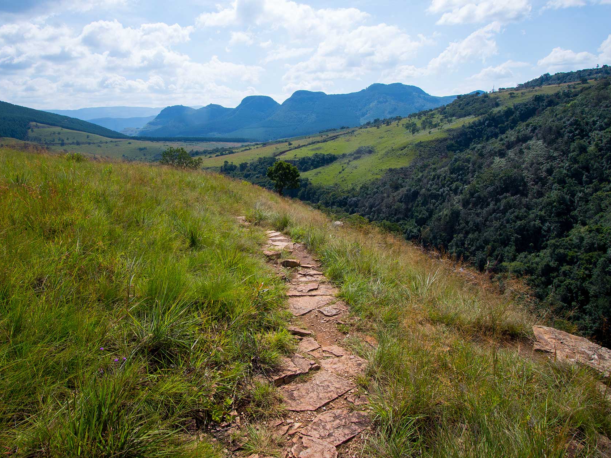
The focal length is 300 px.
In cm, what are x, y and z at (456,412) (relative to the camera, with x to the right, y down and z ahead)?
(101, 124, 204)

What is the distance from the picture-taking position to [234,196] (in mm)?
9019

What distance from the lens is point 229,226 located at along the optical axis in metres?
5.59

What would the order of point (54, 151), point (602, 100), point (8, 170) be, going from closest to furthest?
point (8, 170), point (54, 151), point (602, 100)

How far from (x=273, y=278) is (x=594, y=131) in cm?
7896

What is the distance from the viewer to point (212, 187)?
357 inches

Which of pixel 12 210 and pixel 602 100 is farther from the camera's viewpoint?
pixel 602 100

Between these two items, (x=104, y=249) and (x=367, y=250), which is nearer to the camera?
(x=104, y=249)

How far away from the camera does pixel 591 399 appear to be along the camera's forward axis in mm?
2340

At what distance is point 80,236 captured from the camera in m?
2.91

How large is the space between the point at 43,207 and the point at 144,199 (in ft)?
6.10

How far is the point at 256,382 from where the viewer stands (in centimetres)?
222

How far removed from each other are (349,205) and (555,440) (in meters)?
66.8

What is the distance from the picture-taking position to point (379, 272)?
461 centimetres

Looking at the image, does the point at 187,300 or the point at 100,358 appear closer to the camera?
the point at 100,358

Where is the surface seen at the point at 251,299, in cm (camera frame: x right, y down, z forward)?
(-57, 74, 309)

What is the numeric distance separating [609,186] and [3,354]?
212 ft

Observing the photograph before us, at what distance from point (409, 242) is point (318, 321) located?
4.80 m

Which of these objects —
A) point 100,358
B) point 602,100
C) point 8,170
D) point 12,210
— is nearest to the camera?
point 100,358

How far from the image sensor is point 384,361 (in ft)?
8.39

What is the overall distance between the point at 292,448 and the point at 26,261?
2488 millimetres

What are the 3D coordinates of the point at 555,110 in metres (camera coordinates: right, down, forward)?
(59.58, -28.37, 73.76)

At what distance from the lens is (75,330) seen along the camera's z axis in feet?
6.11
